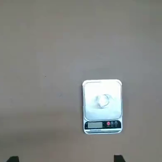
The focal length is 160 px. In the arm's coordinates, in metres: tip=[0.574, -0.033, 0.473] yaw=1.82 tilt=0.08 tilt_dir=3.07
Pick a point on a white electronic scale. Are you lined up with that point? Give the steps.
White electronic scale: pixel (102, 106)
Spot straight below the gripper: (72, 109)
Offset right in the image: about 0.112 m
Offset up in the image: about 0.013 m
Image right, in the arm's axes = (cos(yaw), sin(yaw)) = (cos(1.82), sin(1.82)) = (-0.247, 0.969)
Image up, in the arm's axes = (-sin(yaw), cos(yaw)) = (-0.969, -0.247)
Move = offset right * image right + offset up * image up = 0.112 * (-0.247, 0.969) + 0.013 * (-0.969, -0.247) = (-0.040, 0.105) m
Target = tip + move = (0.574, -0.033) + (-0.040, 0.105) = (0.534, 0.072) m
Distance to move = sqrt((-0.040)^2 + 0.105^2) = 0.112 m
Lined up (within 0.02 m)? 0.112 >= 0.02, so no
